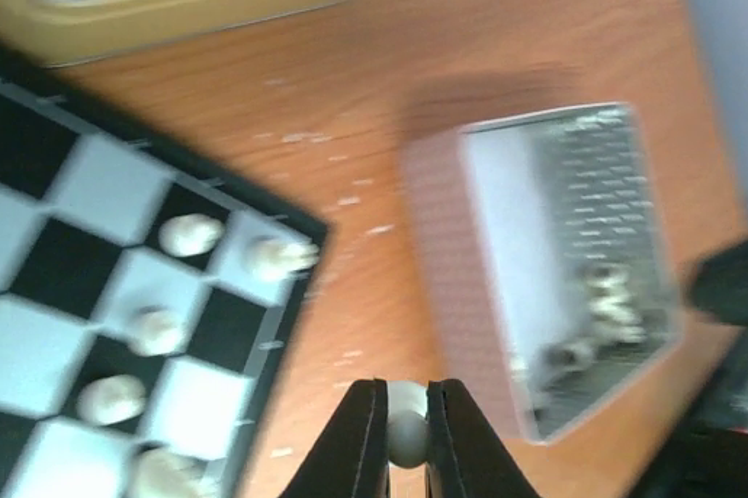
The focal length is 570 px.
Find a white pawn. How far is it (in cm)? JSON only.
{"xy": [111, 401], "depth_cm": 19.3}
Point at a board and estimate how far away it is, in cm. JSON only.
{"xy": [63, 188], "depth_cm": 19.9}
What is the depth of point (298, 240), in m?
0.255
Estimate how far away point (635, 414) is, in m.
0.433
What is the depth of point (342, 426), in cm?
7.5
